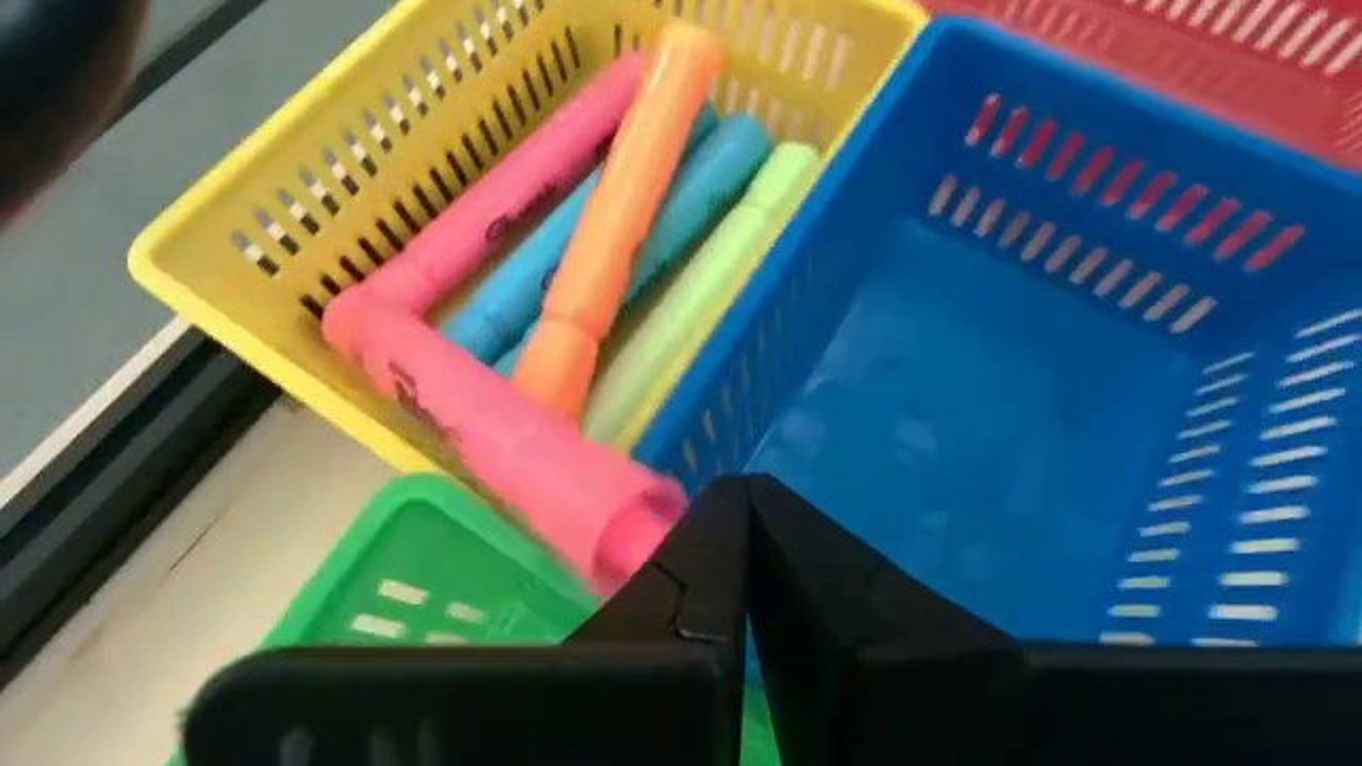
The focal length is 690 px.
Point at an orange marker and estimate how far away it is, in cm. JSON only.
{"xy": [584, 298], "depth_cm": 15.6}
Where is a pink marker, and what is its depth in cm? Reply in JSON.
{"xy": [537, 173], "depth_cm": 18.5}
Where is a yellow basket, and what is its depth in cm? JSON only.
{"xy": [452, 77], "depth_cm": 17.9}
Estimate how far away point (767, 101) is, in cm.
19.5
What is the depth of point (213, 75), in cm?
137.8
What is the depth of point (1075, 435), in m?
0.175
